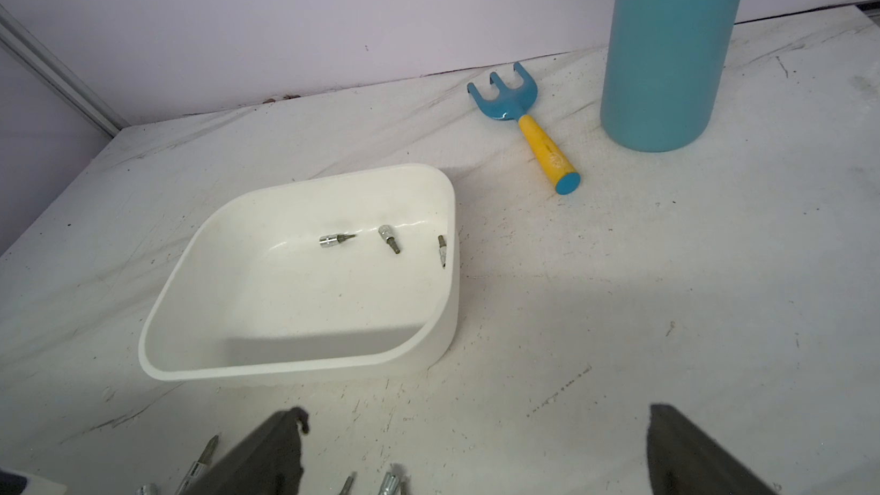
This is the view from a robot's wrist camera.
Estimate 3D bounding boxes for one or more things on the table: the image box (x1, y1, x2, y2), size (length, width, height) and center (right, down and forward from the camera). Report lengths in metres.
- white plastic tray: [139, 164, 459, 384], [0.249, 0.171, 0.067], [-0.098, 0.024, 0.318] m

